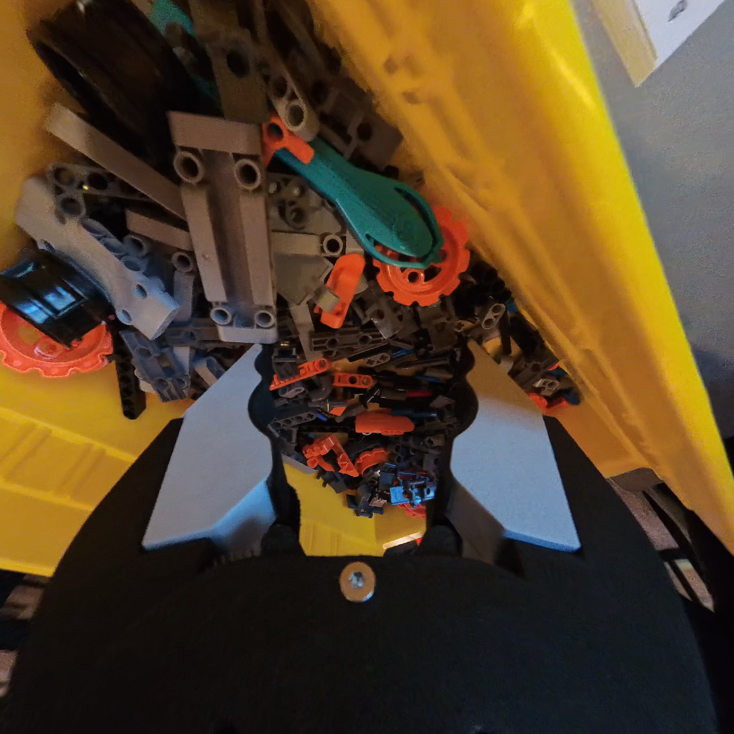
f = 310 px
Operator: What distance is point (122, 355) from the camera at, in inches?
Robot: 5.7 in, roughly.
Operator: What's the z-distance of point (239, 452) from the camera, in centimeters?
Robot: About 7.8 cm.
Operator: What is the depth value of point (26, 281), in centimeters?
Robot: Point (26, 281) sits about 10.1 cm away.
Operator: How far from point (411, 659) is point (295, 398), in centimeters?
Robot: Looks like 15.7 cm.
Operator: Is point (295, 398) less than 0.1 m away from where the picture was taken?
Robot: no
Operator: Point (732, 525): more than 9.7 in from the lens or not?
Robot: no
